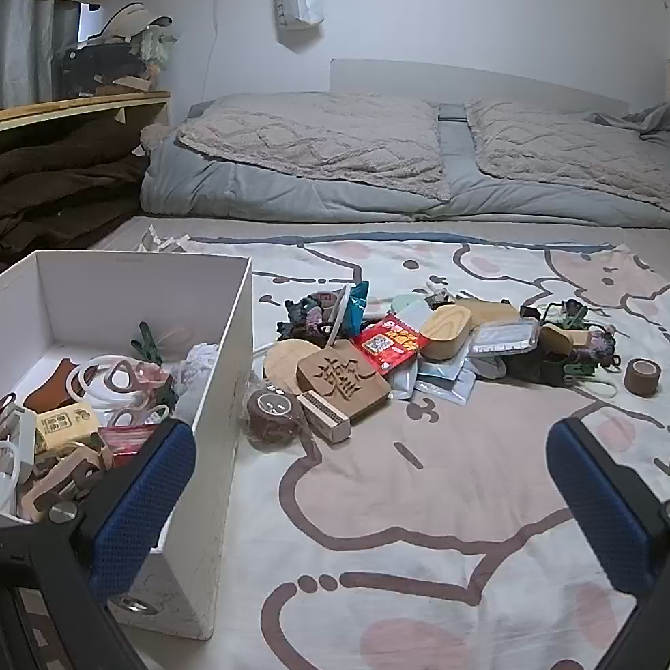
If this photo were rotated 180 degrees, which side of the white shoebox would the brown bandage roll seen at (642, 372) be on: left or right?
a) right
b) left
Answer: b
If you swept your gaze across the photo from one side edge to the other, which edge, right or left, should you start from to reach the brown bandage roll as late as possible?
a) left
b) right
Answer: a
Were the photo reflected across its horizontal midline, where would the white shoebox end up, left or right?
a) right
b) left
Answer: b
